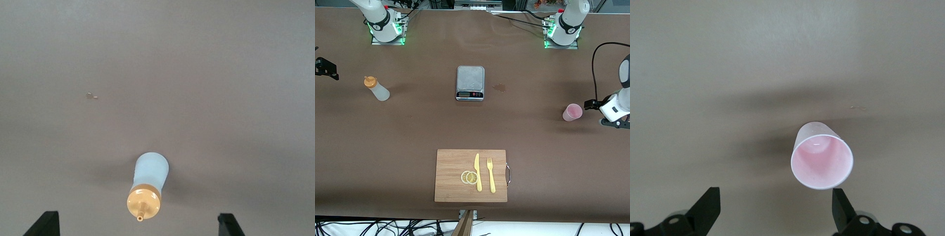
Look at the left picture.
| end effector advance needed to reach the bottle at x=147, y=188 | 260 millimeters |
